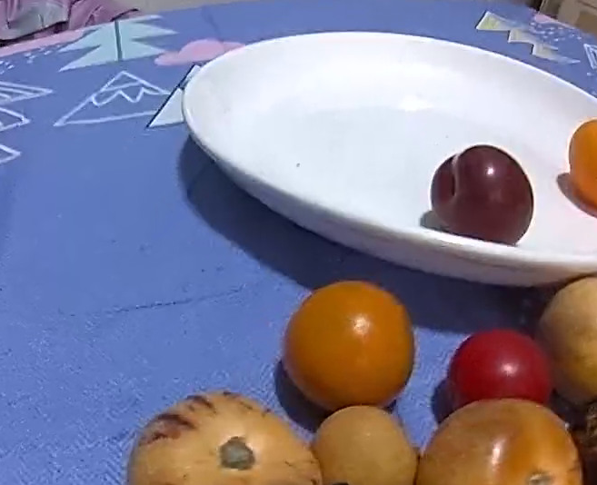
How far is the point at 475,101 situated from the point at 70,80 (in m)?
0.290

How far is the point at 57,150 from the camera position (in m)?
0.298

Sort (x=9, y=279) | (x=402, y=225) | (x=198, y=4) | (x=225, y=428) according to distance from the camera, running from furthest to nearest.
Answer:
1. (x=198, y=4)
2. (x=9, y=279)
3. (x=402, y=225)
4. (x=225, y=428)

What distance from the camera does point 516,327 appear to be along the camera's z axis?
0.644 feet

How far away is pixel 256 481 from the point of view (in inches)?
4.37

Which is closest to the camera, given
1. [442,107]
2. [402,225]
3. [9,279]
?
[402,225]

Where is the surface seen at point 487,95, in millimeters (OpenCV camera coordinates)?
(130, -100, 353)

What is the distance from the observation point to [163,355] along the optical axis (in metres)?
0.174

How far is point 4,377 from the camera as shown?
6.32 inches

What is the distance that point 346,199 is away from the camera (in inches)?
9.64

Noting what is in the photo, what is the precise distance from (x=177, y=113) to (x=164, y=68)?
0.089 metres

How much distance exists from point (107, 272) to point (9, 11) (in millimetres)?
945

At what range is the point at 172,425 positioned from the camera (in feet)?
0.388

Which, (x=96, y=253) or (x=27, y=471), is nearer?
(x=27, y=471)

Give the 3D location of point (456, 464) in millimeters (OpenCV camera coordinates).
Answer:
(38, 47, 116)

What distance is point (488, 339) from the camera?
15.6 centimetres

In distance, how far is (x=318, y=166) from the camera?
0.268 m

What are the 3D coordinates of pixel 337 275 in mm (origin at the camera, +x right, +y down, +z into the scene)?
(15, 12, 211)

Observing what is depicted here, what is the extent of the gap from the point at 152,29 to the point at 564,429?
47.3 cm

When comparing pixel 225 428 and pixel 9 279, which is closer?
pixel 225 428

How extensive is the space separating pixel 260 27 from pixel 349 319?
0.403m

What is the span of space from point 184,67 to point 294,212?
254mm
